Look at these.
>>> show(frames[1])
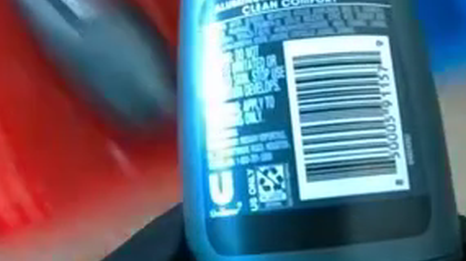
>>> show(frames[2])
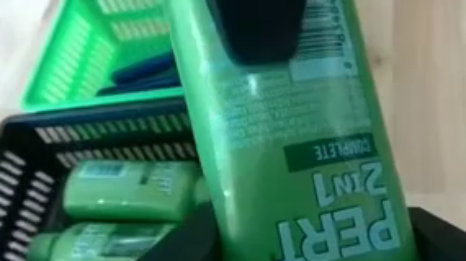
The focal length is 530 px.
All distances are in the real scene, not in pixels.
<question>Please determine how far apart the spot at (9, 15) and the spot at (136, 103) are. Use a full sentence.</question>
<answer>The spot at (9, 15) and the spot at (136, 103) are 26.6 centimeters apart.</answer>
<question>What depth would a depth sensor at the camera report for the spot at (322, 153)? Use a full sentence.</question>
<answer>In this image, the depth of the spot at (322, 153) is roughly 8.9 centimeters.</answer>
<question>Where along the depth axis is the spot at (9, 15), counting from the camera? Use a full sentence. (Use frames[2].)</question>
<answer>From the lens, the spot at (9, 15) is about 50.3 centimeters away.</answer>
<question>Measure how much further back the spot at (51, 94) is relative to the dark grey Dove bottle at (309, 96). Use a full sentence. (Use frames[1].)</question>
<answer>Behind the dark grey Dove bottle at (309, 96), at a greater camera distance, sits the spot at (51, 94), by 16.7 centimeters.</answer>
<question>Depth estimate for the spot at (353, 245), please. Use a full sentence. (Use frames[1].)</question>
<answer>The range from the camera to the spot at (353, 245) is 7.5 centimeters.</answer>
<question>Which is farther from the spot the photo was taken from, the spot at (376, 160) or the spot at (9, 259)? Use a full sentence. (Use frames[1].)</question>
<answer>Between the spot at (376, 160) and the spot at (9, 259), the one lying at greater depth is the spot at (9, 259).</answer>
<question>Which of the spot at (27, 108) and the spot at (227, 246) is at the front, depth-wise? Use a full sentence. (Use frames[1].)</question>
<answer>Of the spot at (27, 108) and the spot at (227, 246), the shallower in depth is the spot at (227, 246).</answer>
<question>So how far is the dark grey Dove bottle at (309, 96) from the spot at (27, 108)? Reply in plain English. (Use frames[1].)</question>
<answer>Straight-line distance, the dark grey Dove bottle at (309, 96) to the spot at (27, 108): 19.3 centimeters.</answer>
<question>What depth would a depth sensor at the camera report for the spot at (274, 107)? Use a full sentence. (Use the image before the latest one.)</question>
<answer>The spot at (274, 107) lies at roughly 7.9 centimeters from the camera.</answer>
